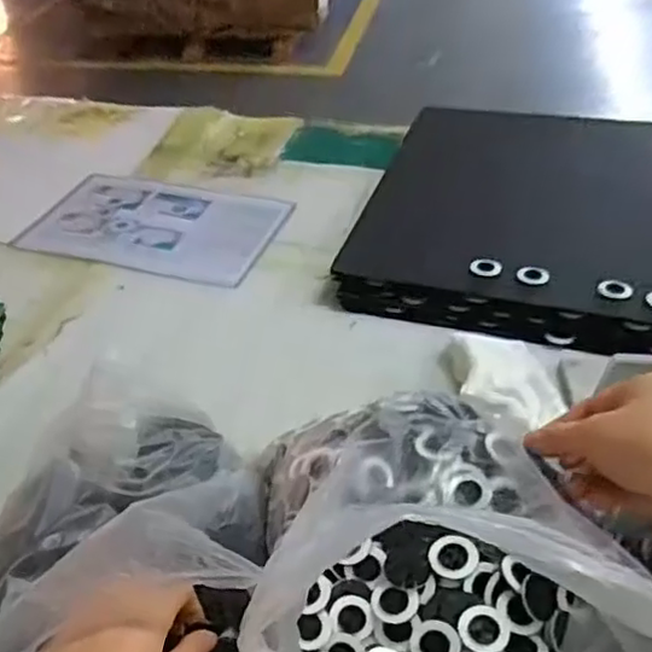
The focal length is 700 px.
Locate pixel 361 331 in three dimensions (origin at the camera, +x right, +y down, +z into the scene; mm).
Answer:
(31, 10, 756)

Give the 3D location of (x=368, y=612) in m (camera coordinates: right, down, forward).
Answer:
(0.027, 0.170, 0.408)

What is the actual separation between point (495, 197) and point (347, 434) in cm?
46.8

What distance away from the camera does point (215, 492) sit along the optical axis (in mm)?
463

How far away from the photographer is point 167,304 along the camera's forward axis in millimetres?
767

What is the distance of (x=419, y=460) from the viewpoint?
0.468m

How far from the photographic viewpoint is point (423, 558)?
421 millimetres

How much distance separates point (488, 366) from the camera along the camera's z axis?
0.660 metres

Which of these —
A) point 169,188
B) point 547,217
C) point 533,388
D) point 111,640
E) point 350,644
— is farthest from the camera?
point 169,188

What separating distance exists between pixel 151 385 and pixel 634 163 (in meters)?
0.597

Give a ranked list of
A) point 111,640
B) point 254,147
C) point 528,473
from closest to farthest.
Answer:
point 111,640, point 528,473, point 254,147

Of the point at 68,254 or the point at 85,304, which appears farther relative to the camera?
the point at 68,254

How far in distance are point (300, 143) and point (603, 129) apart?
38.9 cm

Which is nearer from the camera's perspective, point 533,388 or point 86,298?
point 533,388

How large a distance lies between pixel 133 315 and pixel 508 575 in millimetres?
477

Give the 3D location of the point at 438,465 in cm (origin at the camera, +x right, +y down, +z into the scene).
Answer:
(6.9, 8.9, 45.7)

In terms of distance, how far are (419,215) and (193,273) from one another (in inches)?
9.97

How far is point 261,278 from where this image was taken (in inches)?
32.39

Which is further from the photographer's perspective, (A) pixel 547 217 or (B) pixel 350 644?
(A) pixel 547 217

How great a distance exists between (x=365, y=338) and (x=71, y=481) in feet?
1.137

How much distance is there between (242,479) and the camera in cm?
49.6

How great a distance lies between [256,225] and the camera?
925 mm

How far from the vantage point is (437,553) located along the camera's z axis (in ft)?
1.385
